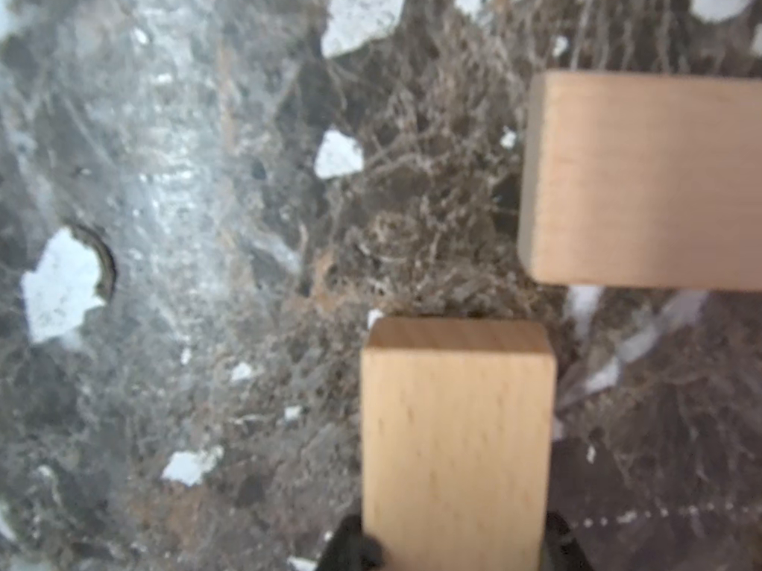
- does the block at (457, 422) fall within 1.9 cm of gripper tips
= nope
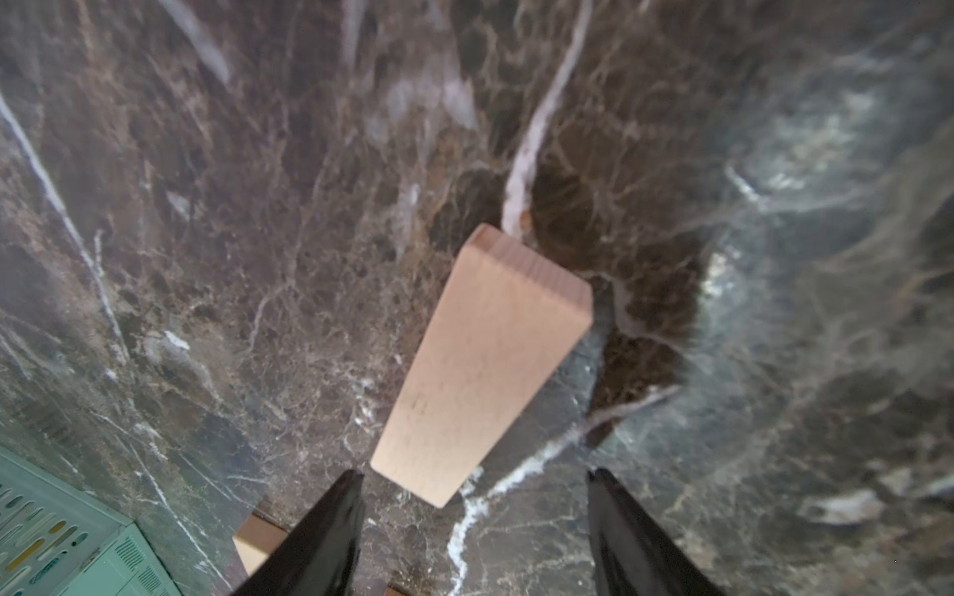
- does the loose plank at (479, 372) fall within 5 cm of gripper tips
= yep
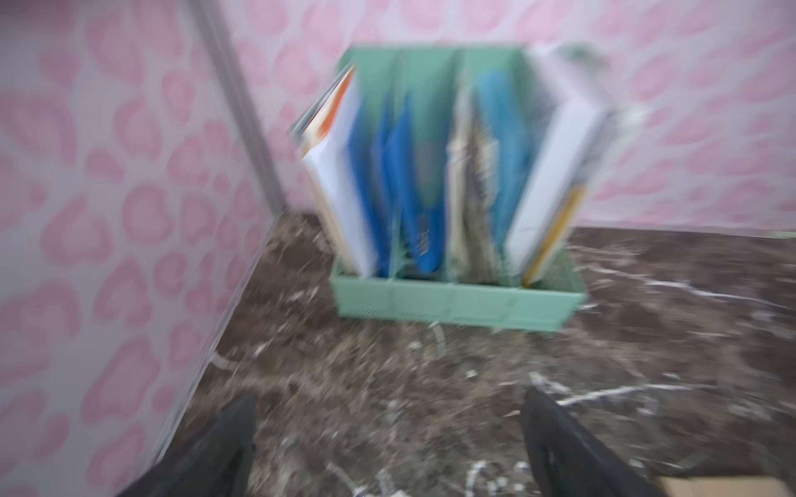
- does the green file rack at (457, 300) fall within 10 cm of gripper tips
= nope
